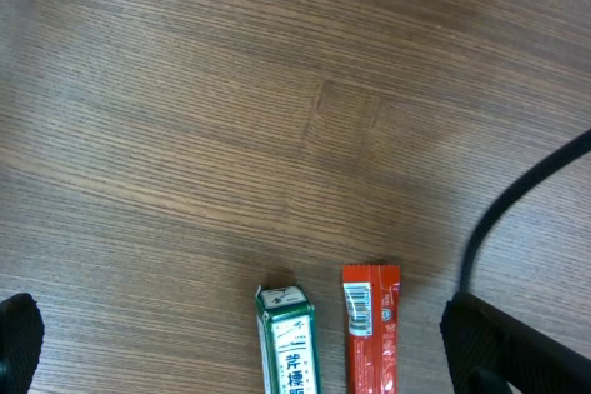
[request] Which side would I find the green box at pixel (284, 340) on relative to my fingers, left or right?
[reply] Right.
[request] Is the gripper going to be short of the green box at pixel (284, 340) even after moving 20 centimetres in the direction it points? Reply YES or NO.
[reply] NO.
